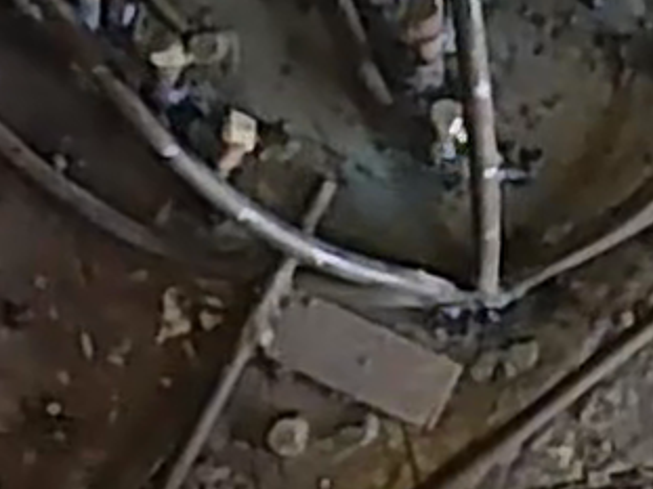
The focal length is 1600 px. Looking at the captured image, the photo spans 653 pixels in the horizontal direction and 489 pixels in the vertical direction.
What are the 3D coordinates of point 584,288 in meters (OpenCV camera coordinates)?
(0.057, 0.010, 0.350)

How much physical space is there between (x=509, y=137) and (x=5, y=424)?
12.2 centimetres

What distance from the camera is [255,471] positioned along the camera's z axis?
347mm

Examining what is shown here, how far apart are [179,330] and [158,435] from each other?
0.074 feet

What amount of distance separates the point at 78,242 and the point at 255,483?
6.3 cm

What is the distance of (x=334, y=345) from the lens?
1.108ft

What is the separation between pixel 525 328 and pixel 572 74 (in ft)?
0.186

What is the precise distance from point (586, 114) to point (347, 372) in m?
0.077

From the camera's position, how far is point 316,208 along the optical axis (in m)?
0.332

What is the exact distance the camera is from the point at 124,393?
1.133 feet

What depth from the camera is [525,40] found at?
34.6cm

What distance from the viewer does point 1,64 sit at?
339 mm

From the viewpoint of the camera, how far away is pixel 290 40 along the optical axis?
343 millimetres

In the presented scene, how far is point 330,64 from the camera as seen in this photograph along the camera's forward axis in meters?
0.343

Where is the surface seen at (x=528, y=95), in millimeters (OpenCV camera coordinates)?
(44, -32, 346)

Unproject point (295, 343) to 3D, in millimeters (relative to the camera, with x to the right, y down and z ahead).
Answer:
(-6, 21, 337)

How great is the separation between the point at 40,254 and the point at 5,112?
0.030 m

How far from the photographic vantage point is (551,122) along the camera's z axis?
13.63 inches
